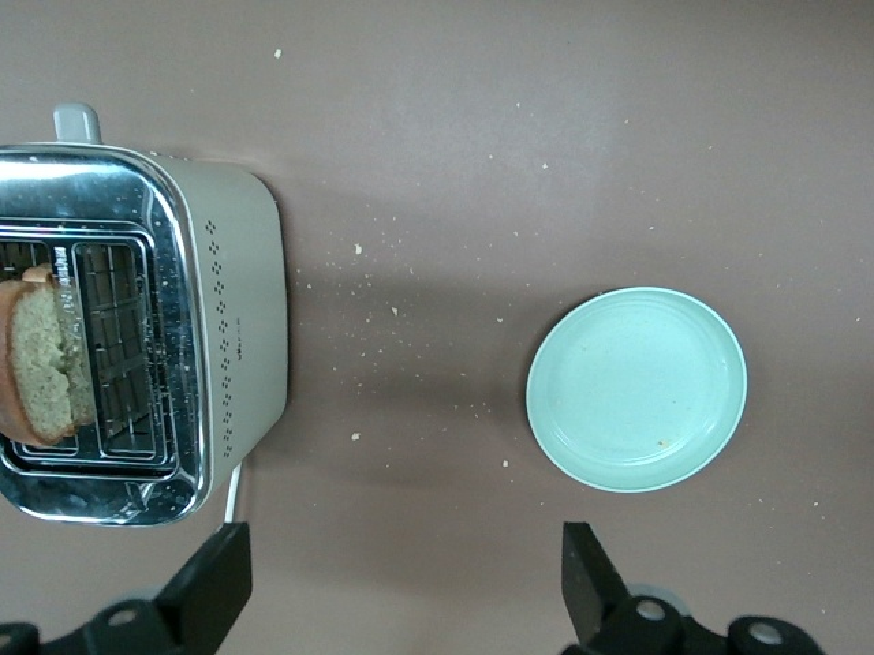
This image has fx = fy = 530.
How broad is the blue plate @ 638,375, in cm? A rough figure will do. The physical width of the blue plate @ 638,375 comes out to 20 centimeters.
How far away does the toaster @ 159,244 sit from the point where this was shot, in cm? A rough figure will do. The distance from the camera to the toaster @ 159,244 is 31 centimeters.
